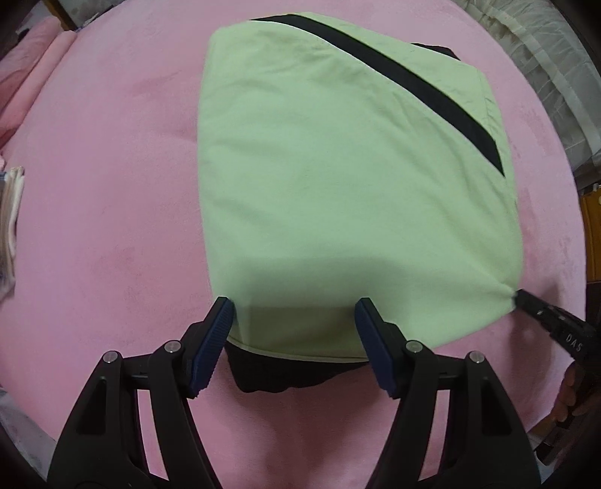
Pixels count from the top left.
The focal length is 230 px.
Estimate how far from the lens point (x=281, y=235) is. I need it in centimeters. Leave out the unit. 13.4
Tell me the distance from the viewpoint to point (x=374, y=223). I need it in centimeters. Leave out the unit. 13.7
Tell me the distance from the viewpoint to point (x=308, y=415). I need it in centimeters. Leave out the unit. 12.7
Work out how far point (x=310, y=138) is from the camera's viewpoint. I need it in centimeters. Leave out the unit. 14.6
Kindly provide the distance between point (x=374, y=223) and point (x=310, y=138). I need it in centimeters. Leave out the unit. 7.1
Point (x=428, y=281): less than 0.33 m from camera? yes
